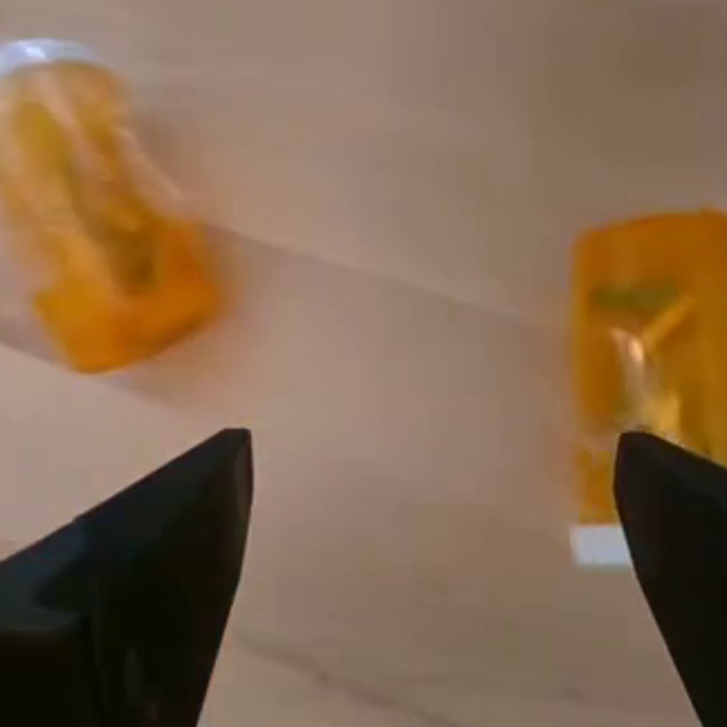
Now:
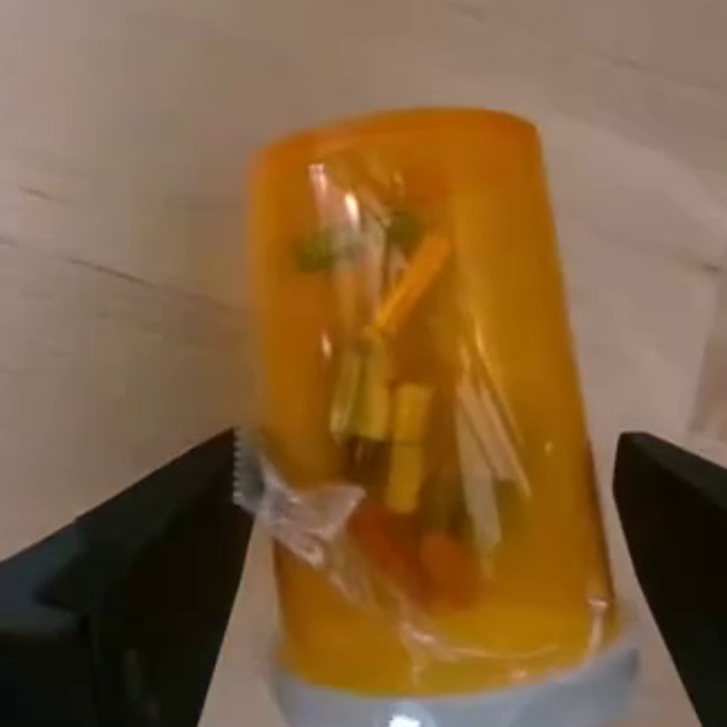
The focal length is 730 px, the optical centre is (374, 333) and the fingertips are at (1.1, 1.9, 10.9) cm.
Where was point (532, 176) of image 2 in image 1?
out of view
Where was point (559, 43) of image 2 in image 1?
out of view
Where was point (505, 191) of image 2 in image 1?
[724, 264]
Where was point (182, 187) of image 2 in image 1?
[533, 261]
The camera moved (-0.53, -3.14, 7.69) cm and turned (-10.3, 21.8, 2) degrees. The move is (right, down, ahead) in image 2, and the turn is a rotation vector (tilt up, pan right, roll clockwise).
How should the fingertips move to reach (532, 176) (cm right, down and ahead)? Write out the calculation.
Same point in image 1: out of view, so can't triangulate
Estimated depth ≈ 9.4 cm
Right of the camera = (x - centre x) · depth / focal length = (532 - 374) · 9.4 / 730 = 2.0 cm
Down from the camera = (y - centre y) · depth / focal length = (176 - 333) · 9.4 / 730 = -2.0 cm
From the fingertips = (right, down, depth) - fingertips = (2.0, -2.0, 9.4) - (1.1, 1.9, 10.9) = (0.9, -3.9, -1.5) cm
Between the fingers? no
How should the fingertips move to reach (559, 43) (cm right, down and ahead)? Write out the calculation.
Same point in image 1: out of view, so can't triangulate
Estimated depth ≈ 12.4 cm
Right of the camera = (x - centre x) · depth / focal length = (559 - 374) · 12.4 / 730 = 3.1 cm
Down from the camera = (y - centre y) · depth / focal length = (43 - 333) · 12.4 / 730 = -4.9 cm
From the fingertips = (right, down, depth) - fingertips = (3.1, -4.9, 12.4) - (1.1, 1.9, 10.9) = (2.0, -6.8, 1.5) cm
Between the fingers? no
